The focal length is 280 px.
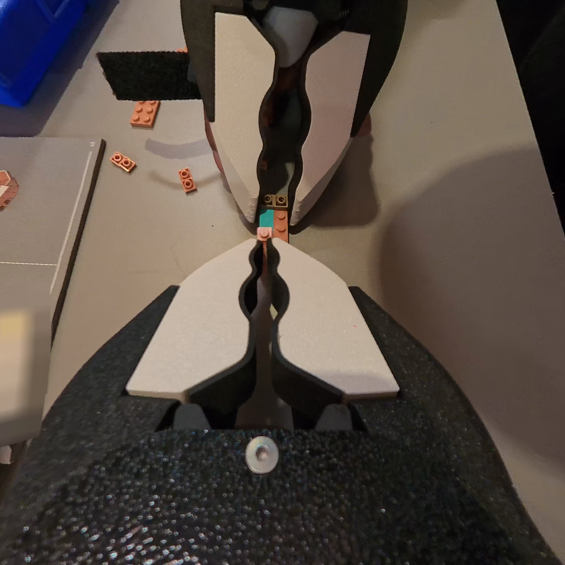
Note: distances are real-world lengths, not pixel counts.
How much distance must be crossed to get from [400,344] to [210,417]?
5.3cm

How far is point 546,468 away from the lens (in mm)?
146

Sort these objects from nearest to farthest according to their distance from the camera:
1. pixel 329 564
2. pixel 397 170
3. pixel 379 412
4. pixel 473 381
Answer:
pixel 329 564
pixel 379 412
pixel 473 381
pixel 397 170

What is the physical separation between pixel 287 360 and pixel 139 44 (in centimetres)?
27.8

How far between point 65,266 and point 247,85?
0.477 feet

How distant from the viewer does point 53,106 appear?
19.2 cm

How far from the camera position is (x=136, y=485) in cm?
4.6

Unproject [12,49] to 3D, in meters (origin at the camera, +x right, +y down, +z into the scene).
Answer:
(-0.172, -0.149, 0.158)

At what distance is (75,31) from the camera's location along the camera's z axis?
0.210m

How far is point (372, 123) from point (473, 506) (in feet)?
0.684

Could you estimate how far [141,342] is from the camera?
0.241 ft

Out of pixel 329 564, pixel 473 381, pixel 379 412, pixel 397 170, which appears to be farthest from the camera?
pixel 397 170

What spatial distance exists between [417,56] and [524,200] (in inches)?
5.21

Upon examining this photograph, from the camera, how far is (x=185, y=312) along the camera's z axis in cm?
8.3

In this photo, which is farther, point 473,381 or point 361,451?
point 473,381

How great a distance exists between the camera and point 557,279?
0.551ft

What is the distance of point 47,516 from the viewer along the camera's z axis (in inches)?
1.66

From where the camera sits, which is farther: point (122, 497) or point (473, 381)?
point (473, 381)

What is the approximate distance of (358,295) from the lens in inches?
3.66

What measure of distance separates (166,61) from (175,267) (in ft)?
0.365

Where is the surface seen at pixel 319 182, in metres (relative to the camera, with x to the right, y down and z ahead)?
(0.020, -0.054, 0.146)

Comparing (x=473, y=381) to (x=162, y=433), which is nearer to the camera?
(x=162, y=433)

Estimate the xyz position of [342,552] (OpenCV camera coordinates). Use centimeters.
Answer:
(0.8, 3.7, 4.2)
